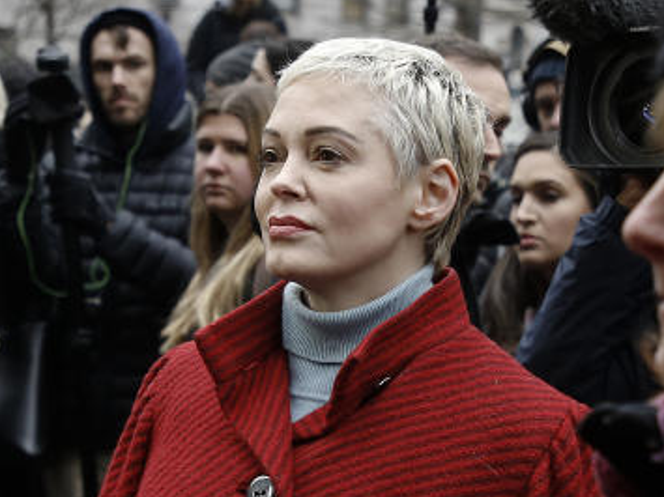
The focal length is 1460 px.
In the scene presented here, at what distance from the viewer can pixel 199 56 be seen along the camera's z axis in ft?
34.8

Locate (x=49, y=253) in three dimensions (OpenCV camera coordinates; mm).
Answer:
(-956, 18, 4978)

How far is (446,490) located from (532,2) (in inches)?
37.0

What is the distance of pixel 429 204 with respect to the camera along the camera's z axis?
257 cm

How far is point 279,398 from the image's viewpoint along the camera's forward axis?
233cm

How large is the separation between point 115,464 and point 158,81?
10.6ft

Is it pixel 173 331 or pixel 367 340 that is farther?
pixel 173 331

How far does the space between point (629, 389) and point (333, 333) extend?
0.95 m

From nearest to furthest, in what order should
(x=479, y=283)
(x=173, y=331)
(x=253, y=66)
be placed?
(x=173, y=331)
(x=479, y=283)
(x=253, y=66)

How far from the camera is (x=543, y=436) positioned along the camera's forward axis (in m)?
2.19

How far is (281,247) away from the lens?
7.99 feet

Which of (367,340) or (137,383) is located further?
(137,383)

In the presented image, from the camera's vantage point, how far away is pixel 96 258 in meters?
5.10

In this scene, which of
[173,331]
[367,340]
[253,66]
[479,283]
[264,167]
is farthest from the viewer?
[253,66]

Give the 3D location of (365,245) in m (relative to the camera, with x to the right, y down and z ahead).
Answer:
(0.06, 0.00, 2.46)

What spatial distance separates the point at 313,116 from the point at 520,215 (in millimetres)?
1753

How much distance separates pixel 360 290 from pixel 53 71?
8.88 feet

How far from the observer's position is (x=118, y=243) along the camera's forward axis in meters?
4.96

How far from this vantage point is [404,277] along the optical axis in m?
2.54

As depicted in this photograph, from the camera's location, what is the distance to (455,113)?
8.66 feet

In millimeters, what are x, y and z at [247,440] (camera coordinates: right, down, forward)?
(-131, 298, 2254)

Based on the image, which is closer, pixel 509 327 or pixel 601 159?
pixel 601 159

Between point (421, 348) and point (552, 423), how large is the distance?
0.24 metres
